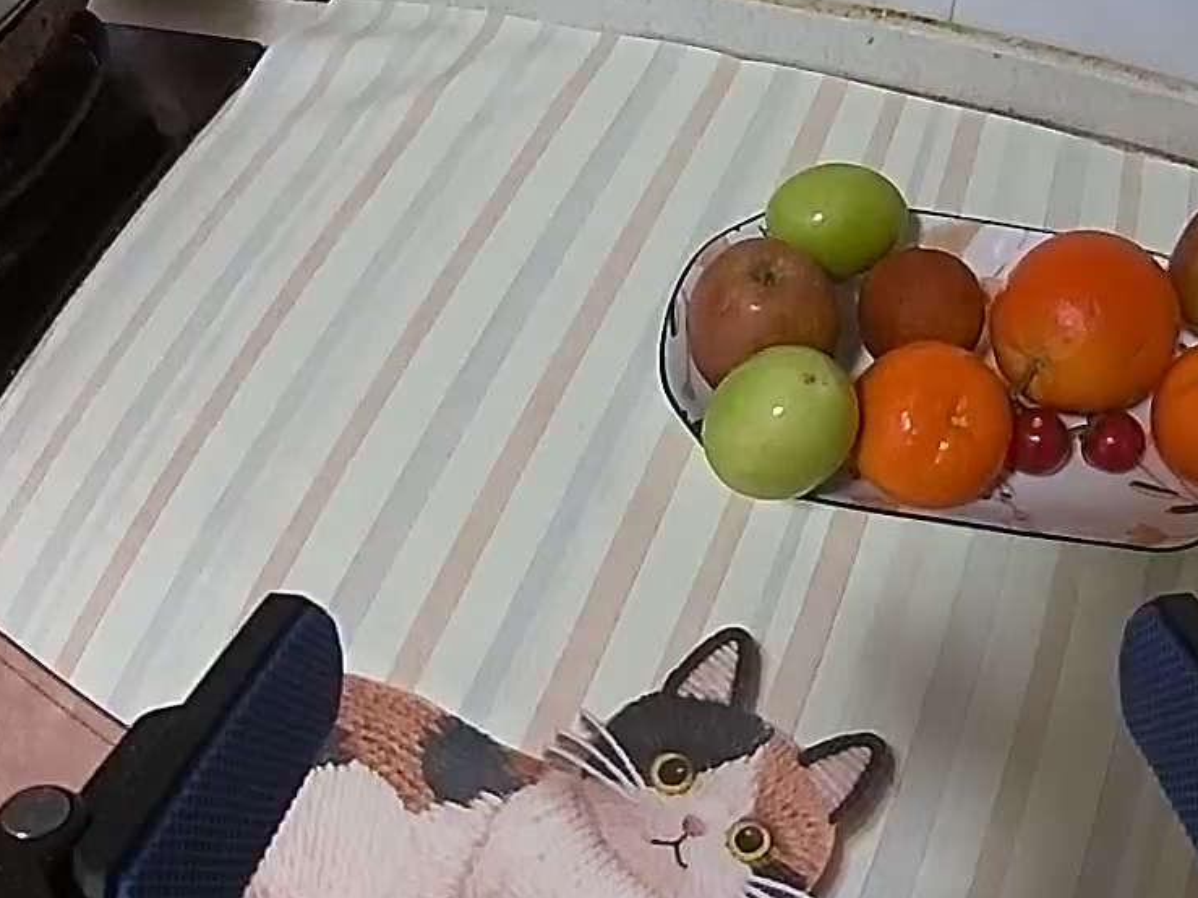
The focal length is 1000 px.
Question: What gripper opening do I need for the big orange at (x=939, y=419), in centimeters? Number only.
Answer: 5.8

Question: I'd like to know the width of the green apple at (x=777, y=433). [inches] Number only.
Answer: 2.2

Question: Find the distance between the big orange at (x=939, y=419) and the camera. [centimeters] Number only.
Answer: 36.4

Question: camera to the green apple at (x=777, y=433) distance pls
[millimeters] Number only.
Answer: 350

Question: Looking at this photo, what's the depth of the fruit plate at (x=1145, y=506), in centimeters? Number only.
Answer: 39.2

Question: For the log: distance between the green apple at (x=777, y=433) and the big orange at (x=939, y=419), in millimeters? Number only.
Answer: 63

